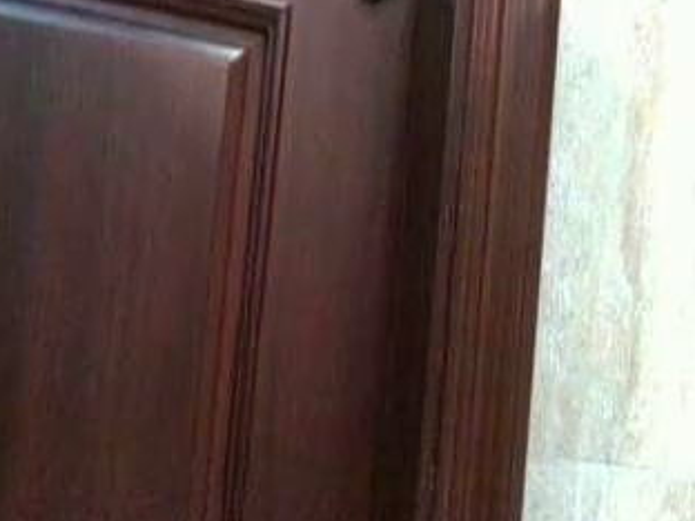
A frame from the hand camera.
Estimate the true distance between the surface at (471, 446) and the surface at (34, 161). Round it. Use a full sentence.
Measured point to point, the surface at (471, 446) and the surface at (34, 161) are 37 cm apart.
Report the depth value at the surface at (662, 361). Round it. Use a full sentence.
The image puts the surface at (662, 361) at a depth of 57 cm.
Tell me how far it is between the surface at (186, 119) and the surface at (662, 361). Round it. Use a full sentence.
Measured in 3D, the distance from the surface at (186, 119) to the surface at (662, 361) is 40 cm.
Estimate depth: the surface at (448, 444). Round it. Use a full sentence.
The distance from the camera to the surface at (448, 444) is 52 cm.
